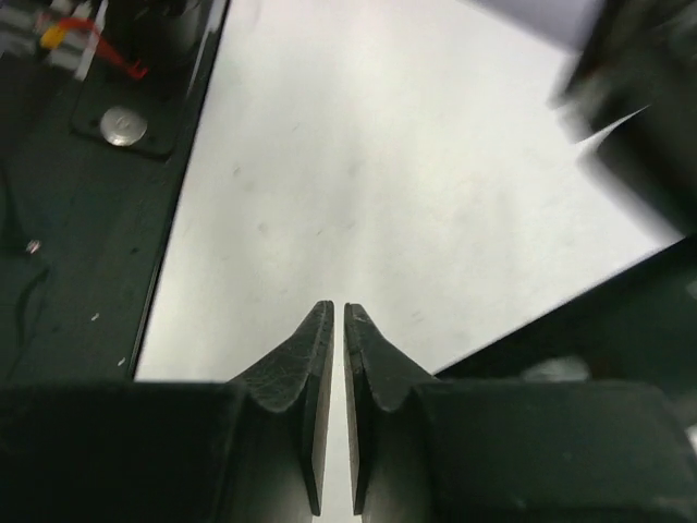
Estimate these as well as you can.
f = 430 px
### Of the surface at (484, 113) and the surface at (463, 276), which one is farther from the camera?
The surface at (484, 113)

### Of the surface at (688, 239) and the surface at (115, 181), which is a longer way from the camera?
The surface at (115, 181)

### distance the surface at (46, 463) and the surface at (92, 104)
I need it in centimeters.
Roughly 35.5 cm

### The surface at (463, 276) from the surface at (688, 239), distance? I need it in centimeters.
Roughly 31.9 cm

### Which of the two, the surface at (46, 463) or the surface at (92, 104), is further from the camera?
The surface at (92, 104)

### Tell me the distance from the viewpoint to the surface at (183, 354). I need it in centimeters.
Roughly 30.2 cm

